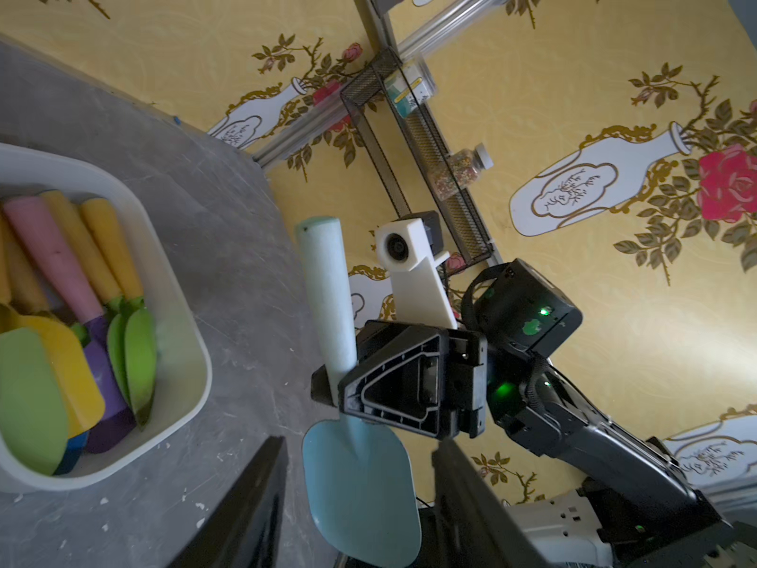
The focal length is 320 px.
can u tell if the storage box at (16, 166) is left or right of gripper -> left
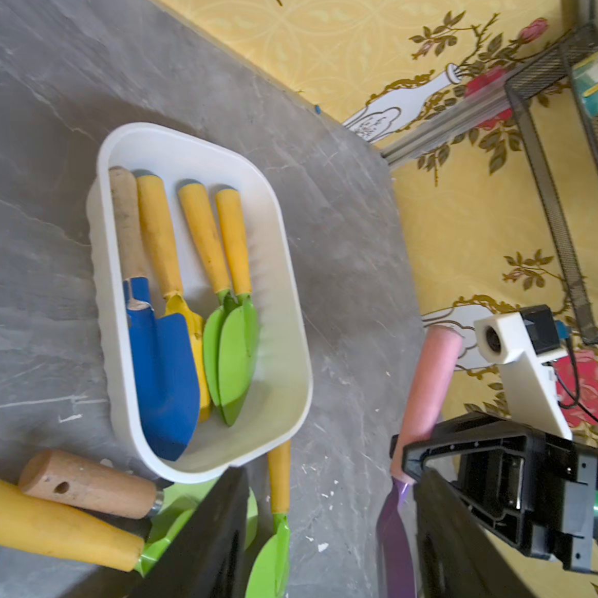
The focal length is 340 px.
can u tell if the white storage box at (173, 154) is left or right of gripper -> left
